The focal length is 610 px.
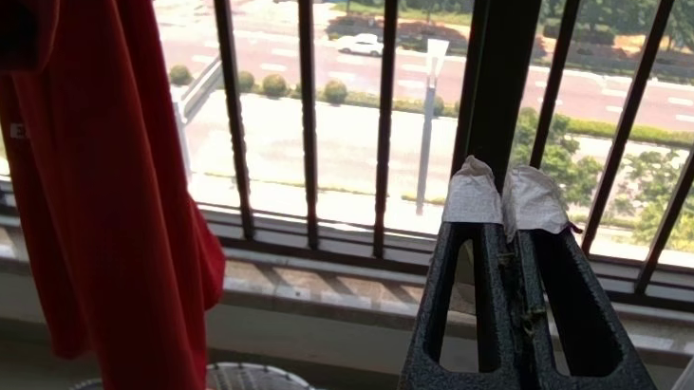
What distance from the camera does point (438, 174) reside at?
112.9 cm

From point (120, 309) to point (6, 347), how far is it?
4.157 feet

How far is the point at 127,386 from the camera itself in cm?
45.7

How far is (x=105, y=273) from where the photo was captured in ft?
1.330

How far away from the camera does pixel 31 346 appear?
4.899ft

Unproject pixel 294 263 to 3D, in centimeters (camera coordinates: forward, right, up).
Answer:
(126.7, -10.0, -13.7)

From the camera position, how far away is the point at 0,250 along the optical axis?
1.355m

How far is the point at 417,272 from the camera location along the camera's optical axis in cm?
119.7

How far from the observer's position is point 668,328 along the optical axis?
1119 mm

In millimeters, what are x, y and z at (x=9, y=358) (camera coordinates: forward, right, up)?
(1475, -729, -360)

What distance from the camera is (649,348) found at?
1.097 meters

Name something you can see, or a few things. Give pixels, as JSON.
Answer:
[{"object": "laundry basket", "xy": [255, 381]}]
